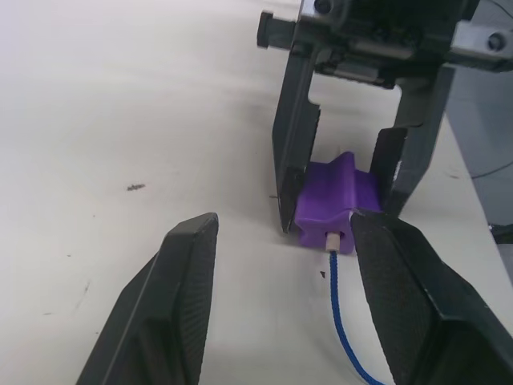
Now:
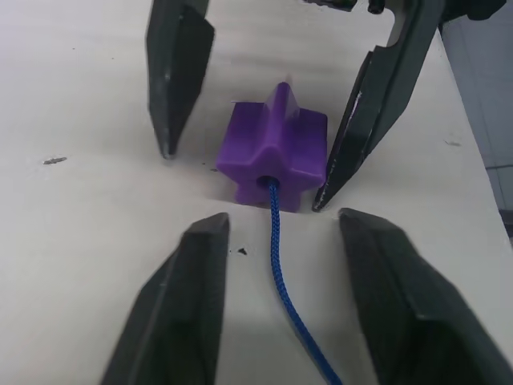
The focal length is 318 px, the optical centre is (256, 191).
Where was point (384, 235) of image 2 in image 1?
on the gripper
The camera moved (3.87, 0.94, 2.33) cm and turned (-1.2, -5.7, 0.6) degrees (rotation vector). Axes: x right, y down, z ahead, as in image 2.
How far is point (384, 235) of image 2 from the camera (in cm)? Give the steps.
Match in image 1: it moves with the camera, so can't triangulate
Estimated depth ~ 7.4 cm
